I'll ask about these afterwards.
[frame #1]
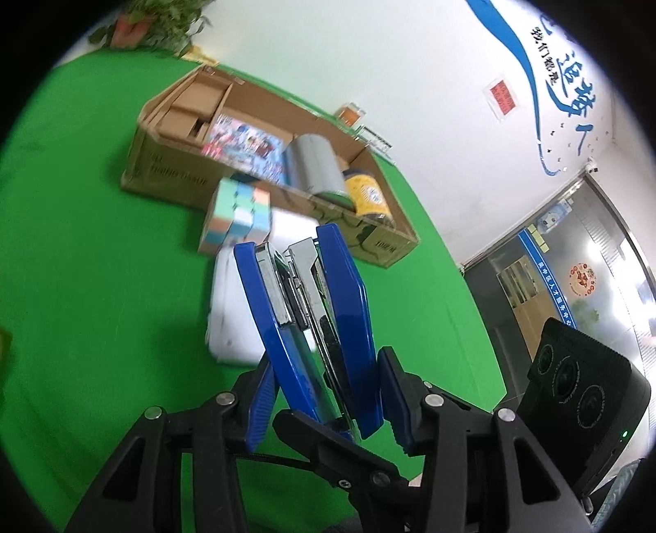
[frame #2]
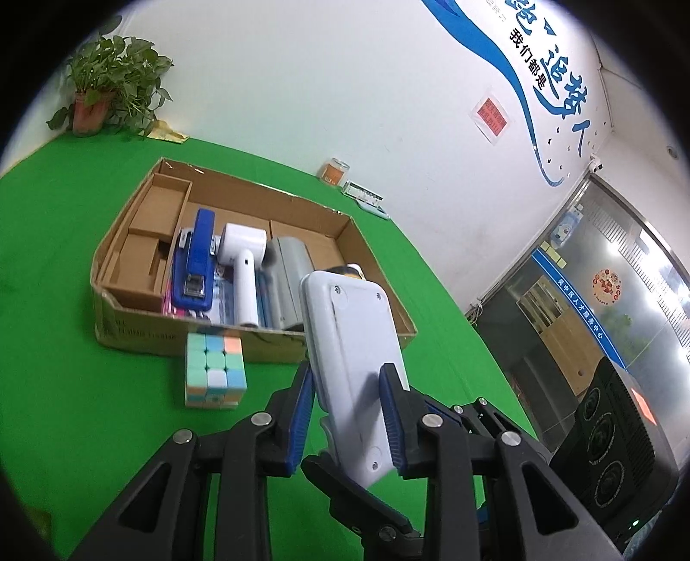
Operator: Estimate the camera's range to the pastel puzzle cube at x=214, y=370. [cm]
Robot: Somewhere near 21.4 centimetres.
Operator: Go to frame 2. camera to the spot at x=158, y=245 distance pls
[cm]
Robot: That's 28.5 centimetres.
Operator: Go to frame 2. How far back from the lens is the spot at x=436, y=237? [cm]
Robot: It's about 153.7 centimetres away.
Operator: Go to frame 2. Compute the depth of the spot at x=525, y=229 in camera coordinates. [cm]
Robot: Its depth is about 179.7 centimetres.
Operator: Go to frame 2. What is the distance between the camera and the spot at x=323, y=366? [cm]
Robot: The camera is 11.5 centimetres from the spot at x=323, y=366.
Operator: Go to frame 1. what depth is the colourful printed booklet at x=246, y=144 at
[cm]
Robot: Depth: 30.9 centimetres.
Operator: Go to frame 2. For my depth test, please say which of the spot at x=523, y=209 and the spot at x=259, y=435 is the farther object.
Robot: Looks like the spot at x=523, y=209.
